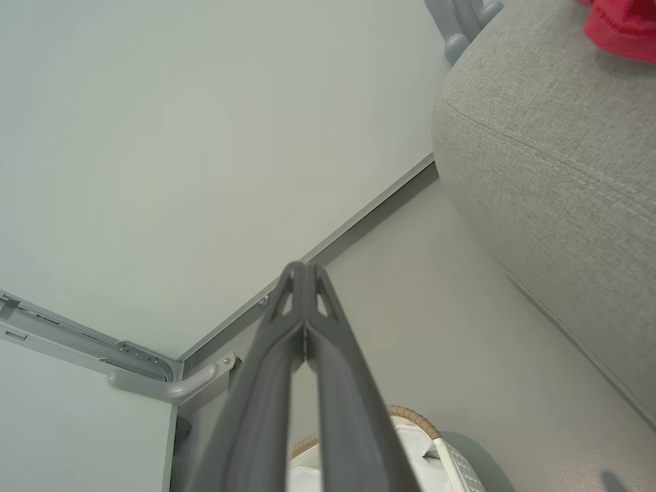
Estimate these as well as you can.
What's the depth to the spot at pixel (221, 120)? Answer in a sentence.
=> The camera's distance to the spot at pixel (221, 120) comes out to 54.2 centimetres.
Can you tell if the spot at pixel (173, 221) is more than 33 centimetres away from the camera? Write 1 for yes and 0 for no.
=> 1
I need to know: is the spot at pixel (436, 440) over 50 centimetres from the camera? Write 1 for yes and 0 for no.
=> 0
the depth at the spot at pixel (151, 279)? Answer in a sentence.
=> The distance from the camera to the spot at pixel (151, 279) is 69.2 centimetres.
